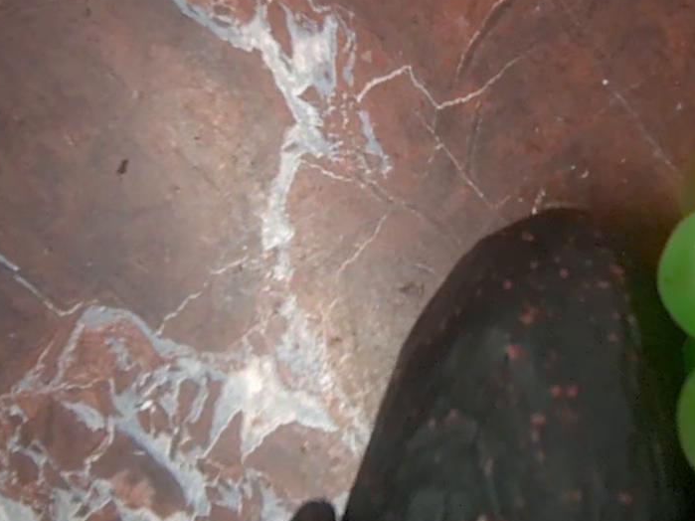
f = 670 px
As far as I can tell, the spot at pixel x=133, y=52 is 15.0 cm from the camera.
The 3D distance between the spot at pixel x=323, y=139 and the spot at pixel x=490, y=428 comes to 7.3 cm.
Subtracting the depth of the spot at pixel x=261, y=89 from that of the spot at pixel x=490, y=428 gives -5.8 cm.
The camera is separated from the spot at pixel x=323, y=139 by 14.0 cm.
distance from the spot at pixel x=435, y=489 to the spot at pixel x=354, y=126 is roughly 7.3 cm
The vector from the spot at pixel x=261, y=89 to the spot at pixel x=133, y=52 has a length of 2.9 cm.
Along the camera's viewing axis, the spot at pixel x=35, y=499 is 16.6 cm out.
